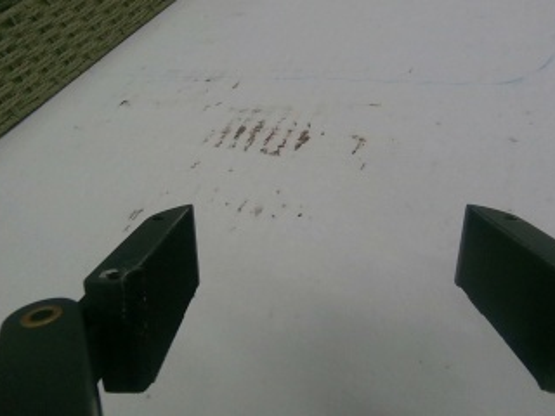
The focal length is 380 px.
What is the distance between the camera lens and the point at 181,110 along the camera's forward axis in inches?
11.02

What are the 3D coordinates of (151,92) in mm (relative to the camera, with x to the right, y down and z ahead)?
(-104, -96, 316)

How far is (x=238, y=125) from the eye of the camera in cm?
24.4

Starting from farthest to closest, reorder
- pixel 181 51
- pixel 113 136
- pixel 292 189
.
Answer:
pixel 181 51
pixel 113 136
pixel 292 189

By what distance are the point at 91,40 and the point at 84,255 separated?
28.7 cm

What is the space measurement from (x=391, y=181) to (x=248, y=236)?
0.236ft

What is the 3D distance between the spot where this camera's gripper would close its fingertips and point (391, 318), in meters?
0.048

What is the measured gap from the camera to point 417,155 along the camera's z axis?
0.182 m

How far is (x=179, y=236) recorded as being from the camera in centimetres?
8.9

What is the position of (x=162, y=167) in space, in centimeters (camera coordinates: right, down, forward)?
(-7.2, -2.5, 23.8)

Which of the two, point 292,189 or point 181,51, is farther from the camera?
point 181,51

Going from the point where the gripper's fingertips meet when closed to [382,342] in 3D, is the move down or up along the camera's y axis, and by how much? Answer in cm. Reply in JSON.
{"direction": "down", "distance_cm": 4.0}

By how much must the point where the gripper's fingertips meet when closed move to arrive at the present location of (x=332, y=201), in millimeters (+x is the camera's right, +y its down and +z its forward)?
(13, -9, 66)

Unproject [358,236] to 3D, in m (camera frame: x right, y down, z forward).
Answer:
(0.035, 0.012, 0.161)

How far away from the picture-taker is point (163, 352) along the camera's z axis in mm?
79

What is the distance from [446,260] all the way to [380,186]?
4.8 cm

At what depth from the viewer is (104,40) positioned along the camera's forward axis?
0.404 meters

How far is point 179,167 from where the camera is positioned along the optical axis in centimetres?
23.2

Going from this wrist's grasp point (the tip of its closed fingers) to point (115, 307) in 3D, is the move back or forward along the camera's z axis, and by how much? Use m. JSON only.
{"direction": "back", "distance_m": 0.046}

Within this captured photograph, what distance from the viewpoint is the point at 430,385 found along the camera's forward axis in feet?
0.380

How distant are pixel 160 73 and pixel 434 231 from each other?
11.01 inches

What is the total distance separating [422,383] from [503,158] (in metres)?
0.108

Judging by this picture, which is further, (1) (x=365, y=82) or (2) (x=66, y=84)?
(2) (x=66, y=84)

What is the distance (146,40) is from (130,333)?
0.405 m

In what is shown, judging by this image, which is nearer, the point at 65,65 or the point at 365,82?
the point at 365,82

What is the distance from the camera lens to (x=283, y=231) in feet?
0.574

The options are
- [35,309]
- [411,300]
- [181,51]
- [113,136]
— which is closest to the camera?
[35,309]
